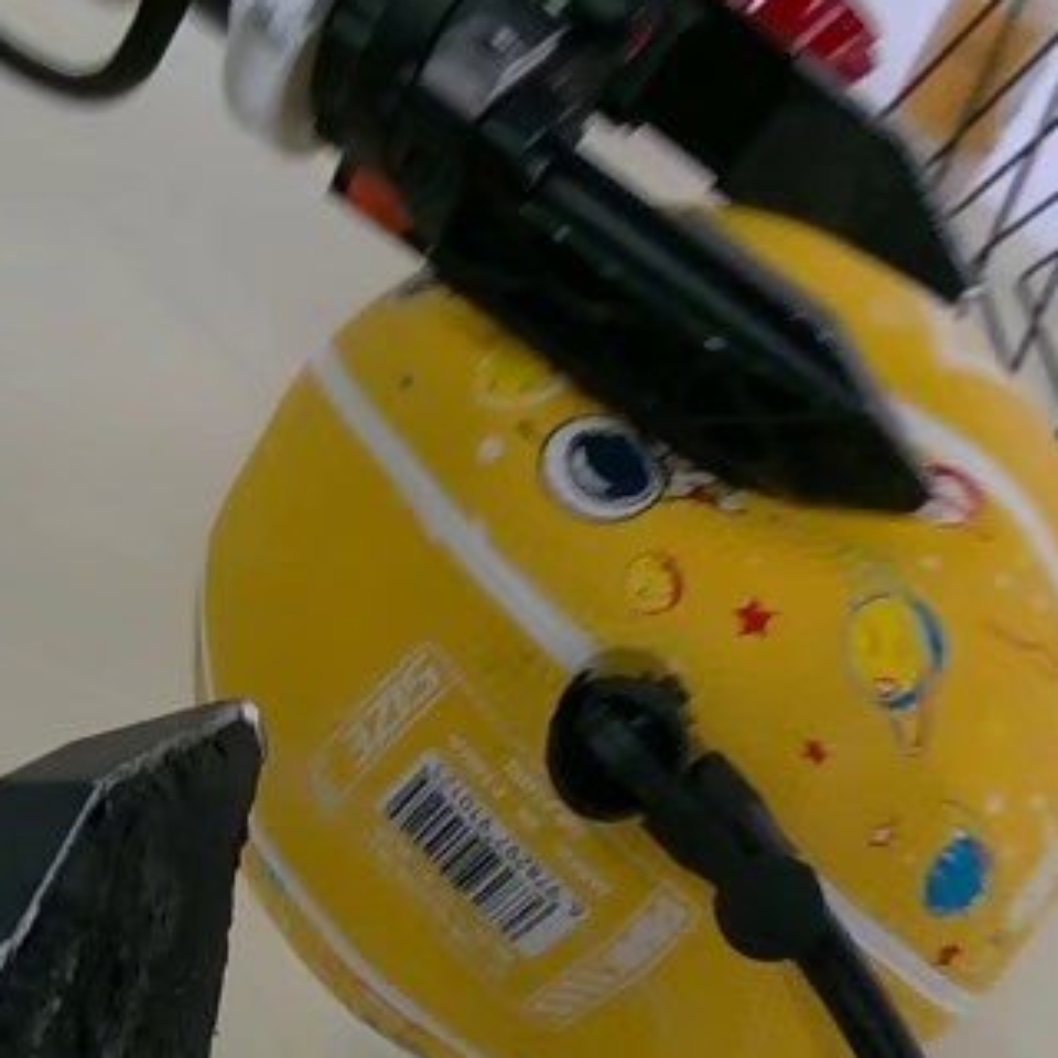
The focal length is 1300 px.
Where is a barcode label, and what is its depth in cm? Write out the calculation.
Pixel: (434, 808)
Edges: (404, 780), (561, 941)
Size in the image = √((561 - 404)² + (941 - 780)²) = 225 px
Actual size ≈ 3.3 cm
Depth = focal length × actual size / size in the image = 1300 × 3.3 / 225 = 19.1 cm
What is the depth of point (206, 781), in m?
0.090
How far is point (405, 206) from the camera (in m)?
0.189
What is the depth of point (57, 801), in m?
0.072
